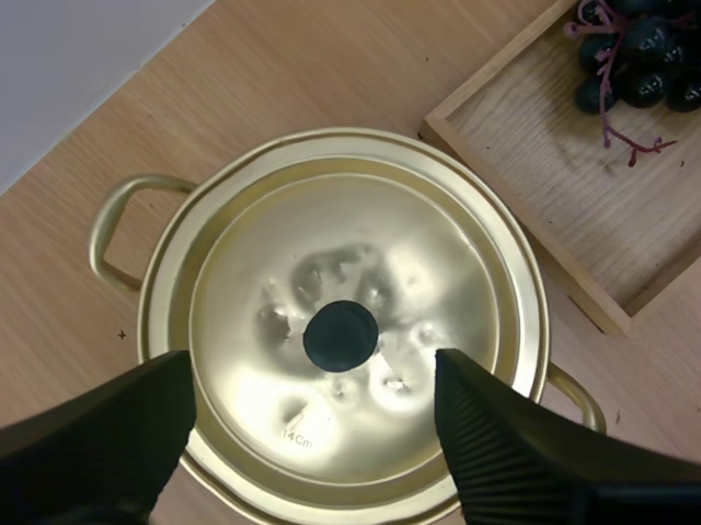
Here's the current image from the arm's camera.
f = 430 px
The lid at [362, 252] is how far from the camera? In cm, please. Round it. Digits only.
18
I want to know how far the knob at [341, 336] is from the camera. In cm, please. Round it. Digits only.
15
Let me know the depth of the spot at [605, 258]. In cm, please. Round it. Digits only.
24
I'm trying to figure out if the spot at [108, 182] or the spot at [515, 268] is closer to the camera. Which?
spot at [515, 268]
